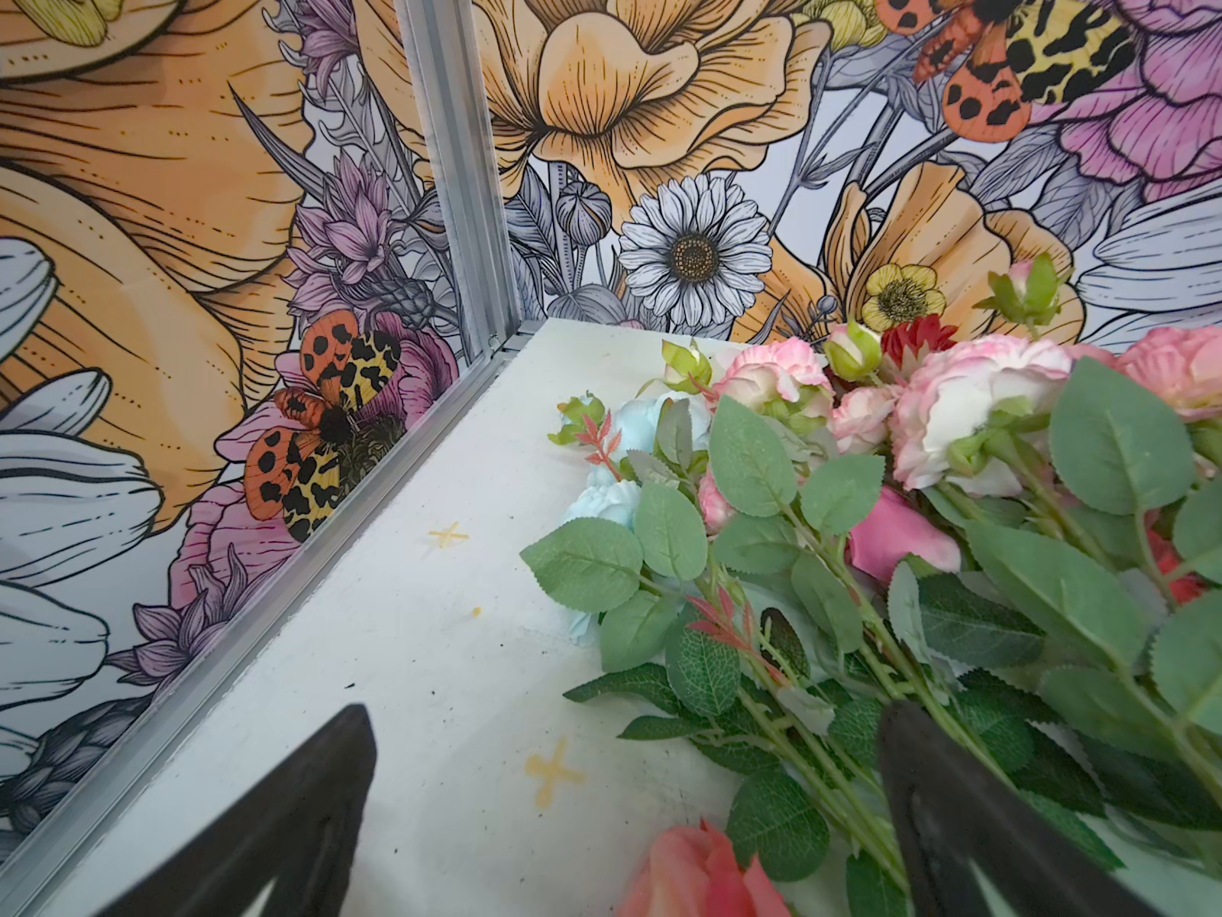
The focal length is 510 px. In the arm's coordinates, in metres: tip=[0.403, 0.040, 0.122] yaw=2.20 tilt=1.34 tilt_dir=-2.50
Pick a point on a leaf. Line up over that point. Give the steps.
Leaf: at (777, 829)
Spot straight below the gripper: (640, 854)
Gap right in the picture ≈ 0.045 m
Gap up in the picture ≈ 0.012 m
Picture right, in the arm's axes = (cos(yaw), sin(yaw)) = (cos(2.20), sin(2.20)) = (-0.589, 0.808)
Picture up, in the arm's axes = (-sin(yaw), cos(yaw)) = (-0.808, -0.589)
Move = gap right × picture right + gap up × picture up = 0.045 × (-0.589, 0.808) + 0.012 × (-0.808, -0.589) = (-0.036, 0.029) m
New position = tip + move = (0.403, 0.040) + (-0.036, 0.029) = (0.367, 0.069) m
Length of the move = √((-0.036)² + 0.029²) = 0.046 m
Lined up before the move (within 0.02 m)? 0.046 ≥ 0.02, so no
